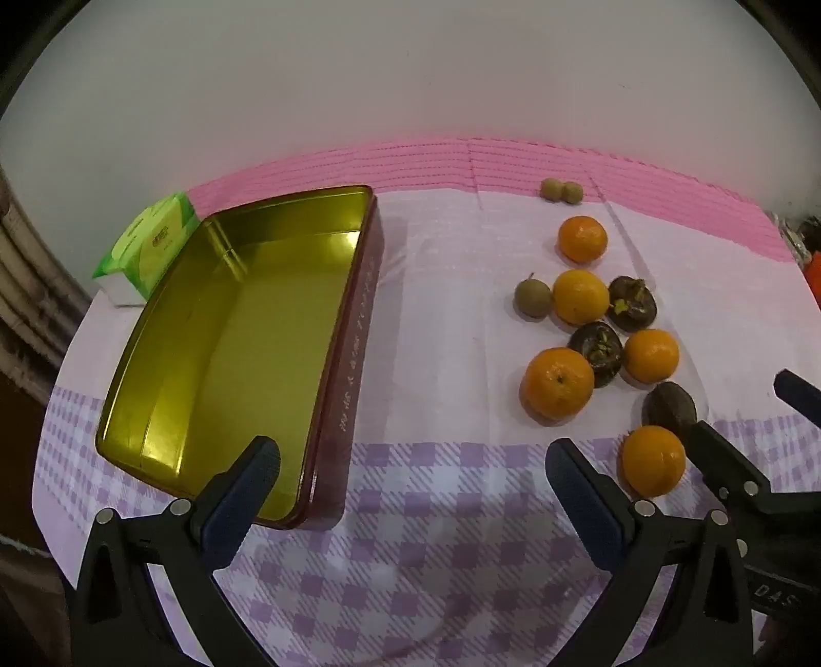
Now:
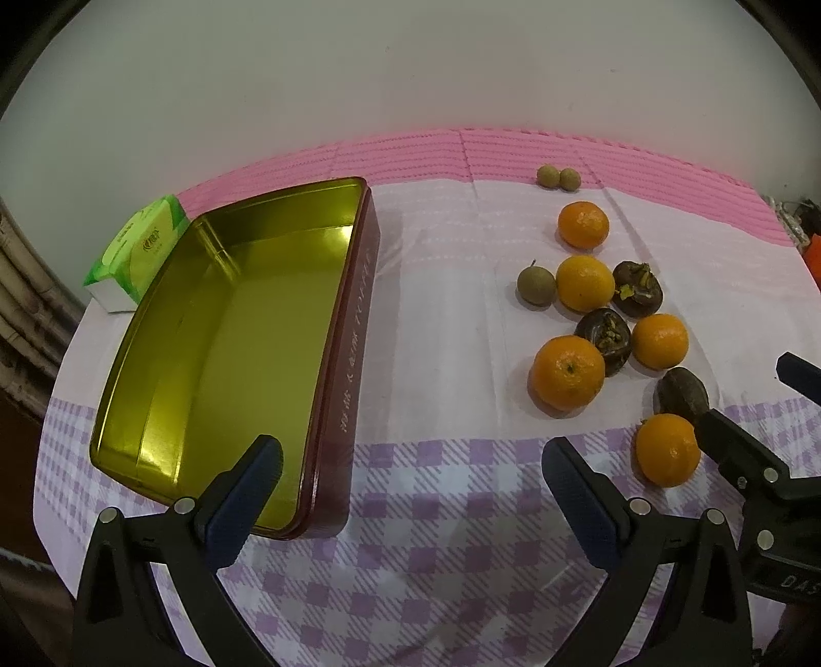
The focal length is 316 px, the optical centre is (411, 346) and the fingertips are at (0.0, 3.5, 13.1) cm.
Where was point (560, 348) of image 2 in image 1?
[551, 360]
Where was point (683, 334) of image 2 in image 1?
[675, 349]
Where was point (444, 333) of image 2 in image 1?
[441, 341]
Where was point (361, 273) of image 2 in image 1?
[365, 279]
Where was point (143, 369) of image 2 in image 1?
[150, 363]
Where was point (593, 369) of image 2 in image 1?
[583, 381]
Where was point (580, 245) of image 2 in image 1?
[578, 259]
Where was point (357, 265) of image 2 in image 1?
[361, 271]
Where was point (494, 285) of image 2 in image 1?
[492, 296]
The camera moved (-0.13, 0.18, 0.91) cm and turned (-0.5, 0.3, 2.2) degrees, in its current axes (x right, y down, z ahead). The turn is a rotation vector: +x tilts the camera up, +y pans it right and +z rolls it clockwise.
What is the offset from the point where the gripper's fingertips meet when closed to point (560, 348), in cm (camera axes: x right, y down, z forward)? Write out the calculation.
Same point in image 1: (551, 360)
Lens distortion: small
Without the rotation = (551, 360) rotated by (0.5, -0.3, -2.2) degrees = (549, 352)
Disparity in x = 549 - 560 = -11 px
Pixels from centre = 549 - 411 = 138 px
Depth = (focal length · move right - pixels from centre · move ahead) / disparity = (316 · (-0.13) - 138 · 0.91) / (-11) = (-41.08 - 125.58) / (-11) = -166.66 / (-11) = 15.2 cm
Right of the camera ≈ 7.7 cm
Down from the camera ≈ 0.1 cm
Offset = (right, down, depth) - fingertips = (7.7, 0.1, 15.2) - (0.0, 3.5, 13.1) = (7.7, -3.4, 2.1) cm
Between the fingers? no
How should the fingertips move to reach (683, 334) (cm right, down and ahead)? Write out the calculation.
Same point in image 1: (675, 349)
Lens distortion: too large to triangulate
Depth ≈ 14.2 cm
Right of the camera ≈ 16.9 cm
Down from the camera ≈ -0.8 cm
Offset = (right, down, depth) - fingertips = (16.9, -0.8, 14.2) - (0.0, 3.5, 13.1) = (16.9, -4.3, 1.1) cm
Between the fingers? no
